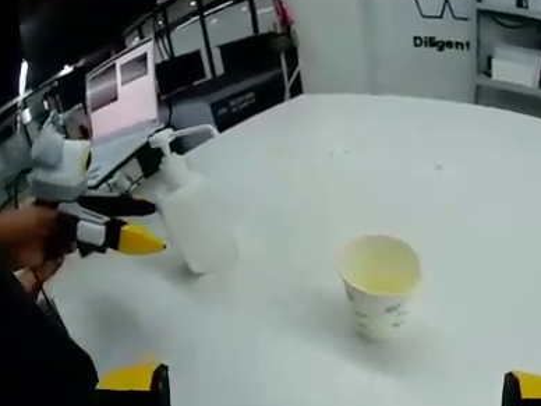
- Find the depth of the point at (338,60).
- Approximately 281.0cm.
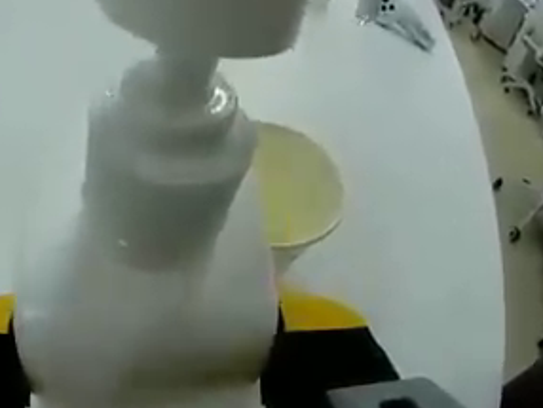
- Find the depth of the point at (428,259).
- Approximately 32.4cm.
